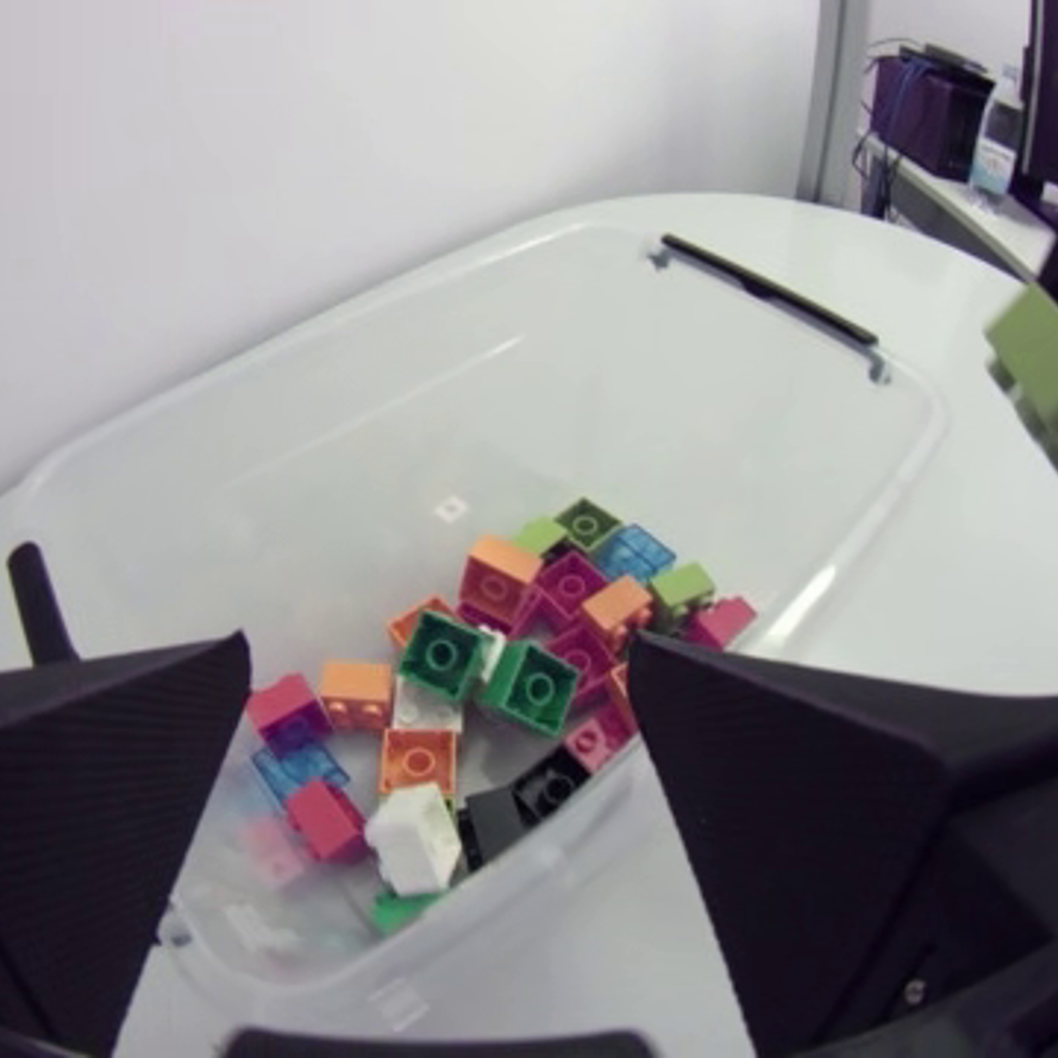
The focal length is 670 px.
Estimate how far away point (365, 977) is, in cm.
9.1
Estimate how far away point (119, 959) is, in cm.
5.9
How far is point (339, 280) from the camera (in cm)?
61.0
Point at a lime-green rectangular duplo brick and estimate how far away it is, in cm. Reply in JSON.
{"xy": [683, 586], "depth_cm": 31.0}
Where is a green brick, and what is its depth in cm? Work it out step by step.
Pixel: (442, 659)
Endpoints: (428, 686), (460, 623)
Apparent span = sqrt((460 - 428)**2 + (686 - 623)**2) = 71 px
Actual span ~ 3.2 cm
Distance = focal length * actual span / apparent span = 670 * 3.2 / 71 = 30.2 cm
